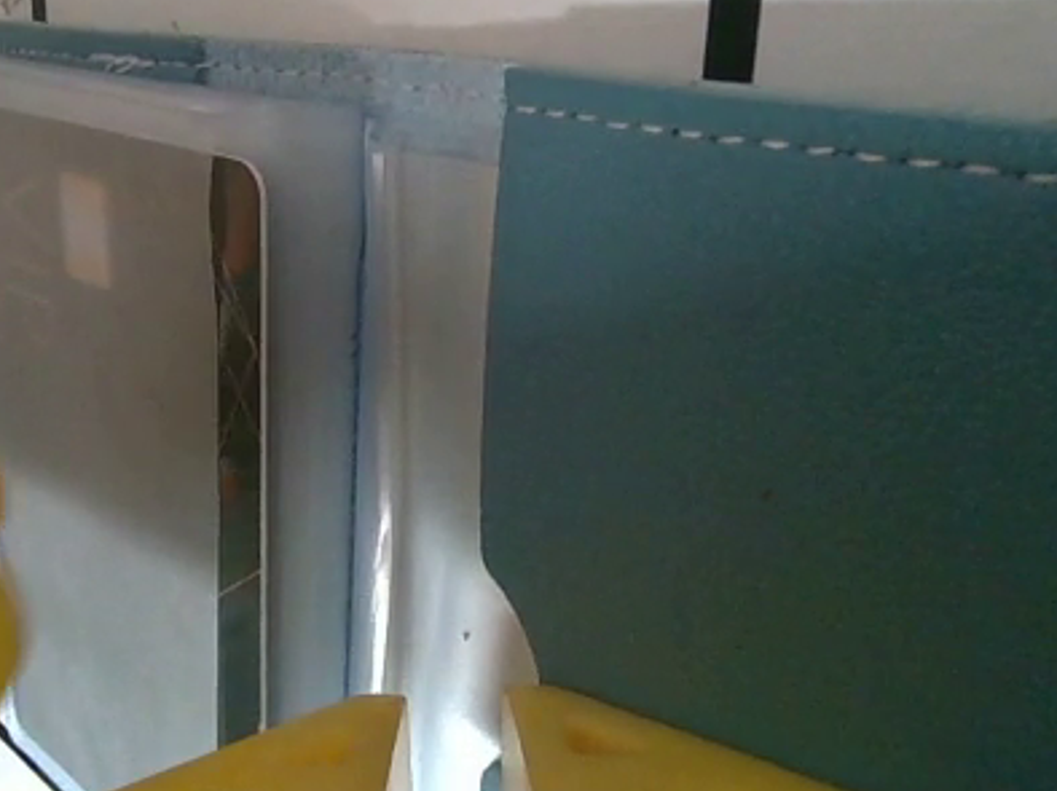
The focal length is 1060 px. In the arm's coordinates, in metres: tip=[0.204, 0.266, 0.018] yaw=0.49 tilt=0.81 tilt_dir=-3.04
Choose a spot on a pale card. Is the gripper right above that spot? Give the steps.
Pale card: pixel (100, 478)
Spot straight below the gripper: (493, 724)
Offset right in the picture ≈ -0.041 m
Offset up in the picture ≈ 0.019 m
Picture right, in the arm's axes = (cos(yaw), sin(yaw)) = (cos(0.49), sin(0.49)) = (0.882, 0.471)
Picture up, in the arm's axes = (-sin(yaw), cos(yaw)) = (-0.471, 0.882)
Move = offset right * picture right + offset up * picture up = -0.041 * (0.882, 0.471) + 0.019 * (-0.471, 0.882) = (-0.045, -0.003) m
New position = tip + move = (0.204, 0.266) + (-0.045, -0.003) = (0.159, 0.263) m
Length of the move = sqrt((-0.045)^2 + (-0.003)^2) = 0.045 m
Lined up (within 0.02 m)? 0.045 >= 0.02, so no
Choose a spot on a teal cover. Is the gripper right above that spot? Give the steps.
Teal cover: pixel (892, 478)
Spot straight below the gripper: (493, 724)
Offset right in the picture ≈ 0.036 m
Offset up in the picture ≈ 0.032 m
Picture right, in the arm's axes = (cos(yaw), sin(yaw)) = (cos(0.49), sin(0.49)) = (0.882, 0.471)
Picture up, in the arm's axes = (-sin(yaw), cos(yaw)) = (-0.471, 0.882)
Move = offset right * picture right + offset up * picture up = 0.036 * (0.882, 0.471) + 0.032 * (-0.471, 0.882) = (0.017, 0.045) m
New position = tip + move = (0.204, 0.266) + (0.017, 0.045) = (0.221, 0.311) m
Length of the move = sqrt(0.017^2 + 0.045^2) = 0.048 m
Lined up (within 0.02 m)? 0.048 >= 0.02, so no
